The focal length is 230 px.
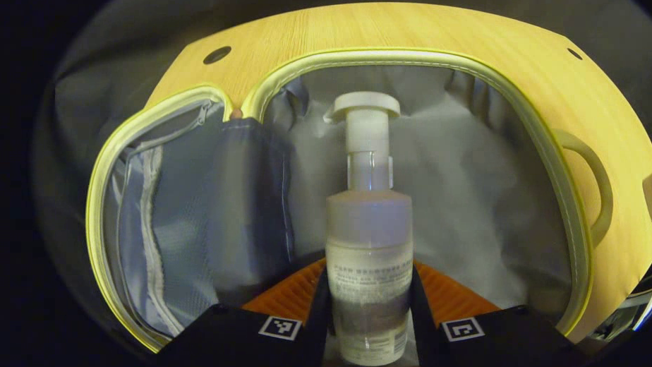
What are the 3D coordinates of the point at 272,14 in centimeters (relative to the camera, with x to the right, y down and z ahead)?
(-14.5, -41.2, 35.5)

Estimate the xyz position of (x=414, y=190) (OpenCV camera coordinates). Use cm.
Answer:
(7.0, 0.7, 16.9)

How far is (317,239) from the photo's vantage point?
0.535 feet

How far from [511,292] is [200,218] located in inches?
10.04

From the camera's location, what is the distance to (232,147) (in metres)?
0.136

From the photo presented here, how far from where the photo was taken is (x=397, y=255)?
9.5 cm

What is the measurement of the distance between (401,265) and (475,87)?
0.184 meters

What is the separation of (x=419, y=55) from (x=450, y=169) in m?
0.116

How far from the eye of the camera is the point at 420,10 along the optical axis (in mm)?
309

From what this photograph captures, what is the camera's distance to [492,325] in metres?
0.048

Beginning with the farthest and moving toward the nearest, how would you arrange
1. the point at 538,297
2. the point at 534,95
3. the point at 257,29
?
the point at 257,29, the point at 534,95, the point at 538,297

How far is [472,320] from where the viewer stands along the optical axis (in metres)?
0.055

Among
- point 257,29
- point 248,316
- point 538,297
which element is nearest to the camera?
point 248,316

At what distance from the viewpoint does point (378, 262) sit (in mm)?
93

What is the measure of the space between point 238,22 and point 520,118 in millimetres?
561

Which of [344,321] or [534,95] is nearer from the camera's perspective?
[344,321]

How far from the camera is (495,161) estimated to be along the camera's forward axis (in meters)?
0.155

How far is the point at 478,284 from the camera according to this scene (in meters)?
0.130

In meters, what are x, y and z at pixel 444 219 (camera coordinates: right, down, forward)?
(0.090, 0.034, 0.156)

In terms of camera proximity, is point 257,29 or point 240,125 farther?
point 257,29

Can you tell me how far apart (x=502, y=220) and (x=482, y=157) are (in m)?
0.067

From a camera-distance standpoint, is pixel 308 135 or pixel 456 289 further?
pixel 308 135

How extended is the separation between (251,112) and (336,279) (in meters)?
0.134
